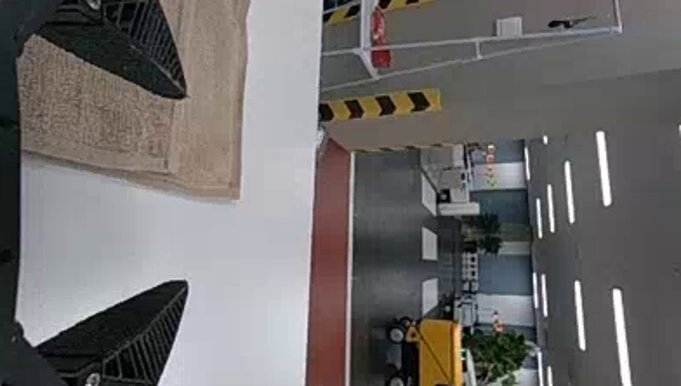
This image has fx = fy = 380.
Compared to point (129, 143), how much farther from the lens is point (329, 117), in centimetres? That's about 211cm.
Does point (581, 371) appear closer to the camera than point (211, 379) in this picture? no
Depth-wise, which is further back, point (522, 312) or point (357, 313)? It's point (522, 312).
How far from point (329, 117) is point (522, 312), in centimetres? Roughly 1333cm.
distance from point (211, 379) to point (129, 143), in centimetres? Approximately 18cm.
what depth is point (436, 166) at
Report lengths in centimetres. That's 703cm.
